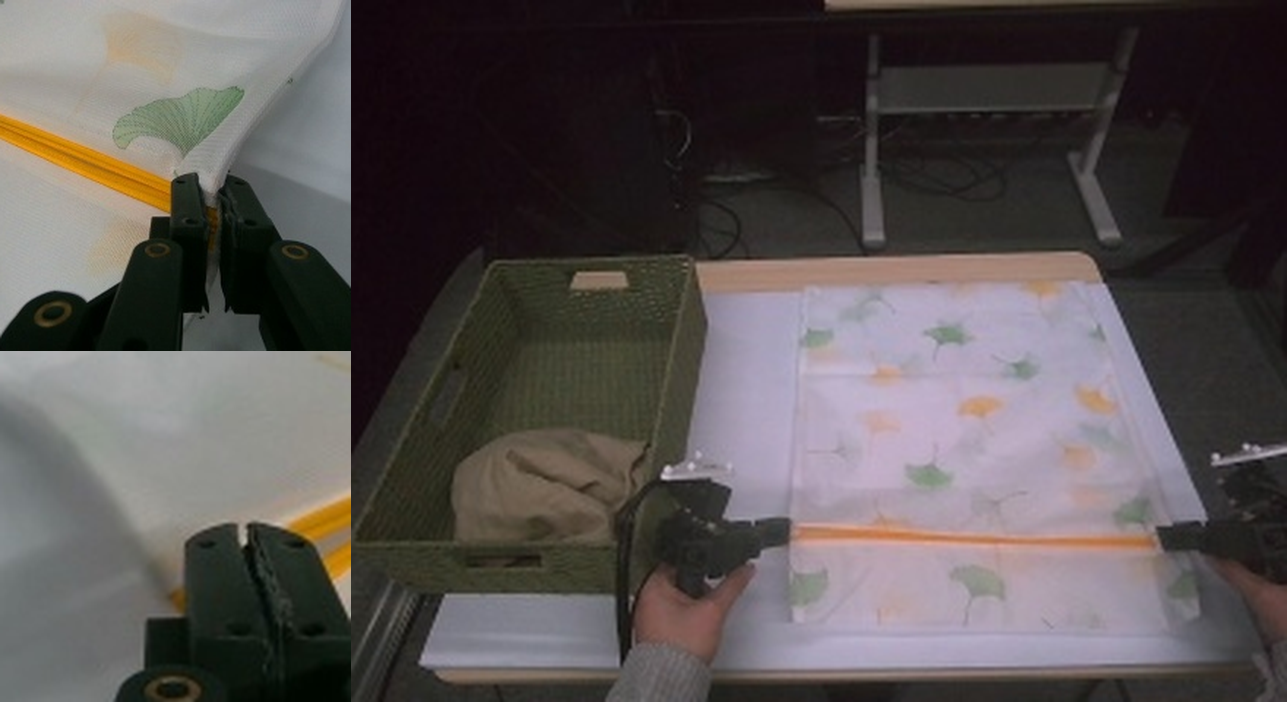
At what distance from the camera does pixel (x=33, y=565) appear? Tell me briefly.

From the lens, pixel (x=33, y=565) is about 6.0 inches away.

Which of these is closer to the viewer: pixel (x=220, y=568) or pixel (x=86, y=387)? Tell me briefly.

Comparing pixel (x=220, y=568) with pixel (x=86, y=387), the nearer to the camera is pixel (x=220, y=568).

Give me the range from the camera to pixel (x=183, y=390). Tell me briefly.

In this image, the depth of pixel (x=183, y=390) is roughly 7.5 inches.

